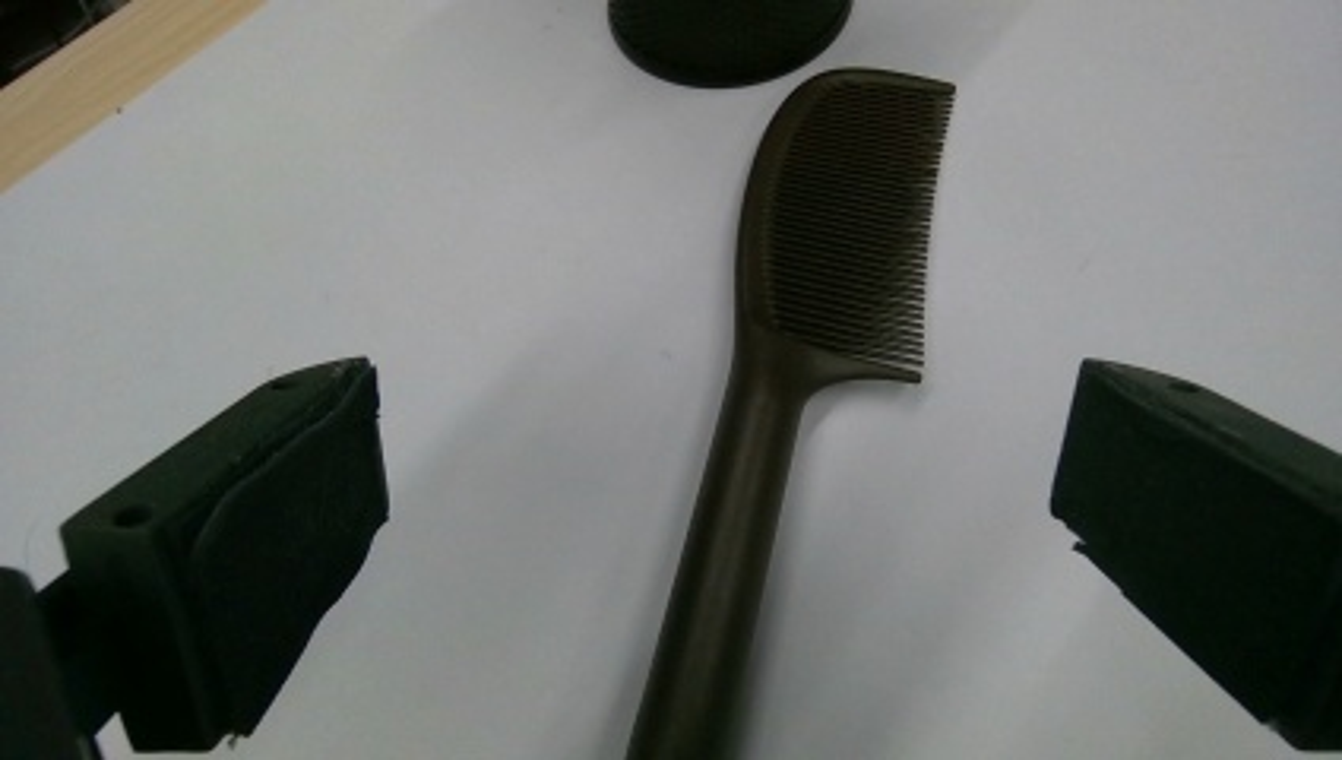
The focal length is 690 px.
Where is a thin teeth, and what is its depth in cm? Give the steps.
Location: (849, 220)
Edges: (773, 213), (927, 230)
Size in the image = sqrt((927 - 773)**2 + (230 - 213)**2) = 155 px
Actual size ~ 4.3 cm
Depth = focal length * actual size / size in the image = 690 * 4.3 / 155 = 19.1 cm
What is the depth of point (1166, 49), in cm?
20.7
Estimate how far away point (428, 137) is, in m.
0.23
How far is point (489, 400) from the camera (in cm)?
18.3
